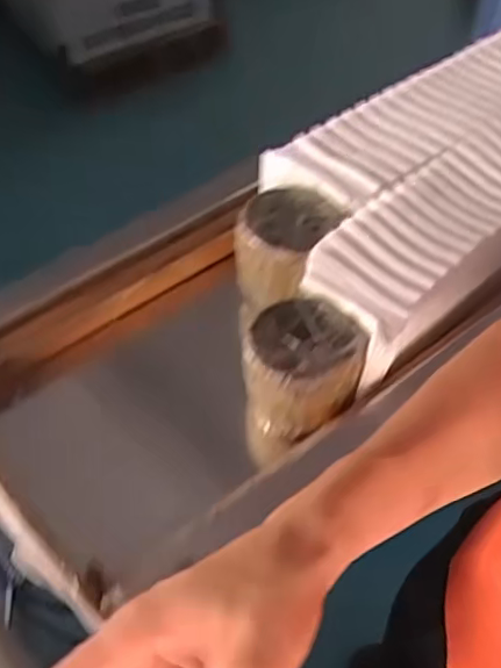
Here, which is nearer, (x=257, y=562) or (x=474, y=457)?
(x=257, y=562)

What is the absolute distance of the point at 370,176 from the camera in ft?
1.929

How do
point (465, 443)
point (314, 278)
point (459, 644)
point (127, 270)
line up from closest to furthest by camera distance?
point (465, 443) → point (459, 644) → point (314, 278) → point (127, 270)

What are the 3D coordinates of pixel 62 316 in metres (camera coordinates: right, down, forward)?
(-0.154, -0.011, 0.577)

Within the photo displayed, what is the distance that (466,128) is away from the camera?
62.3 cm

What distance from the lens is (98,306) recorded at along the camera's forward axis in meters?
0.593

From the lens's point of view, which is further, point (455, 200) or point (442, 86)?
point (442, 86)

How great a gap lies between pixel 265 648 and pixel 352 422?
0.892 feet

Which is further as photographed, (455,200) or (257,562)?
(455,200)

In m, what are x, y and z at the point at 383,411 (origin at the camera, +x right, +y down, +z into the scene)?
(0.100, 0.059, 0.501)

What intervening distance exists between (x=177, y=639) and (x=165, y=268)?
1.402 ft

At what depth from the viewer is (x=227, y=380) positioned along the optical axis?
1.074 meters

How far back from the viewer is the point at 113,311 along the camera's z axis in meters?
0.605

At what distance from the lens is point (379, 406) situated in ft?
1.642

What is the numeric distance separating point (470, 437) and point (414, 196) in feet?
0.956

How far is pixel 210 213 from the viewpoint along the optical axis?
0.644 m

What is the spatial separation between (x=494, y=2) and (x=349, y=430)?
3.377 feet

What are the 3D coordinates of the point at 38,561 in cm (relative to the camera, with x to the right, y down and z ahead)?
(-13.9, 15.0, 43.6)

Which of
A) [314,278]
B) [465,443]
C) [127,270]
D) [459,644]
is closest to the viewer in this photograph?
[465,443]

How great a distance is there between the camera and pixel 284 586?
0.815 feet

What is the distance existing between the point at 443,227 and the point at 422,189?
0.151 feet

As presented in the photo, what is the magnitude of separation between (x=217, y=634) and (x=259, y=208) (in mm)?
409

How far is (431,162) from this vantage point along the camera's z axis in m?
0.603
